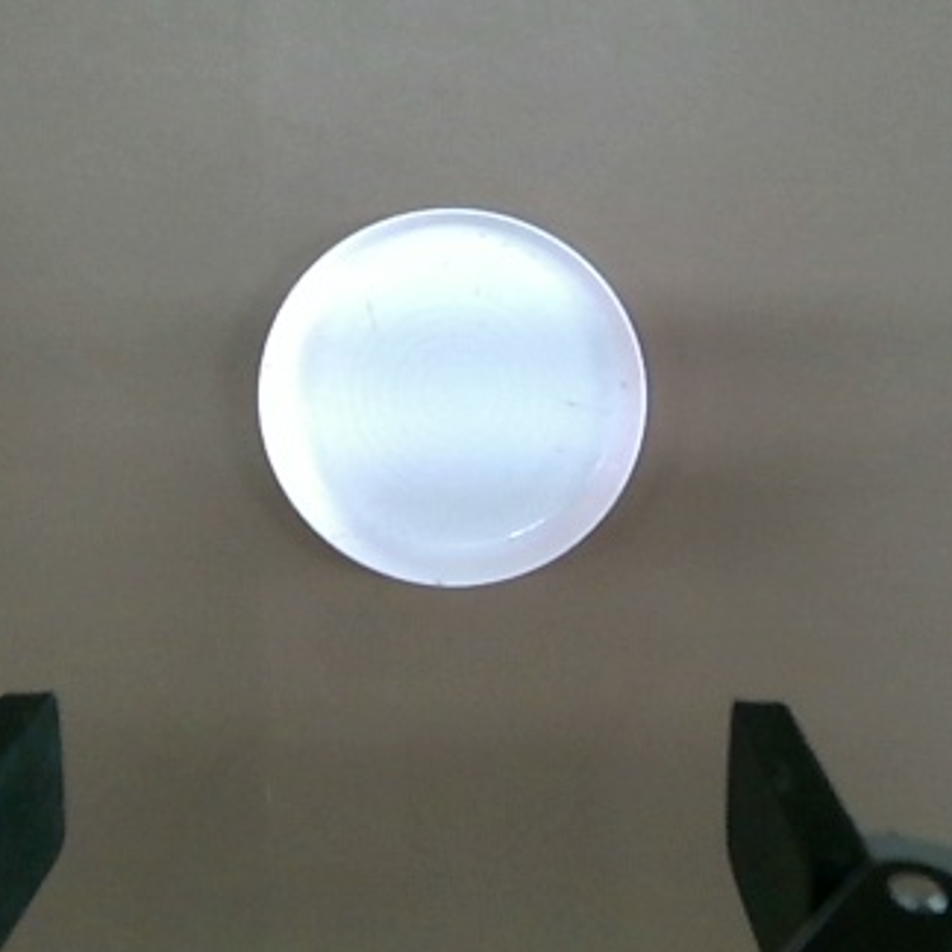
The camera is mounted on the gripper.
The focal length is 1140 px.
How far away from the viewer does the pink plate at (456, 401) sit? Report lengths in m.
0.561 metres
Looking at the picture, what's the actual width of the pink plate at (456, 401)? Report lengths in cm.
18.6 centimetres
